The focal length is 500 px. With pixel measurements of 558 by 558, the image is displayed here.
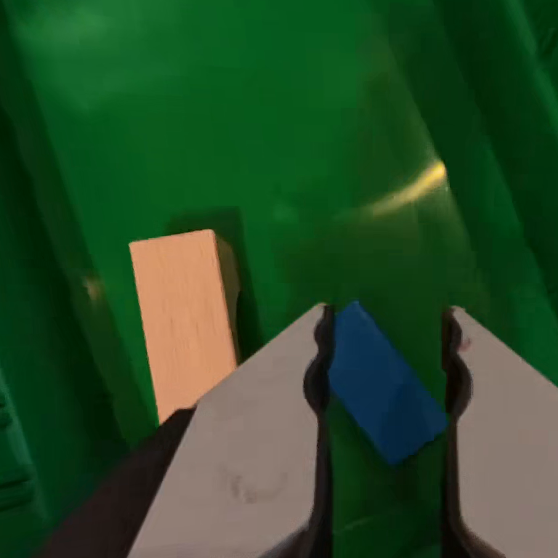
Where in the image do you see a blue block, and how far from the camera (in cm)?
[379, 388], 18.1 cm

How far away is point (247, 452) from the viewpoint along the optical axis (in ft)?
0.274

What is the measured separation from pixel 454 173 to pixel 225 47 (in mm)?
110

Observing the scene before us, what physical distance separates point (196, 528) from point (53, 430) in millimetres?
128

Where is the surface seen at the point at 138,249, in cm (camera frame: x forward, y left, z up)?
(19.0, 4.5, 0.8)

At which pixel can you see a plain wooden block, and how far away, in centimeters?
[183, 321], 18.3 centimeters

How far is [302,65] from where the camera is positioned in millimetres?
229

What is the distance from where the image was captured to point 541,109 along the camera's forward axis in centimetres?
16.4

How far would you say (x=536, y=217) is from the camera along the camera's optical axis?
0.609ft

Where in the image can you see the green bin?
[247, 52]

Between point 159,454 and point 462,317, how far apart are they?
7.4 centimetres

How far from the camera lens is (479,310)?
7.74 inches

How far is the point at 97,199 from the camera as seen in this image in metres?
0.233

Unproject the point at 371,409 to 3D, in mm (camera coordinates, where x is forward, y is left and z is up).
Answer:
(180, -35, -50)

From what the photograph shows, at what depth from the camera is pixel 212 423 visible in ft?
0.301

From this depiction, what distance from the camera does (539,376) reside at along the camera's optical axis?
91 millimetres

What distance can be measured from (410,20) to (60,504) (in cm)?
23.0
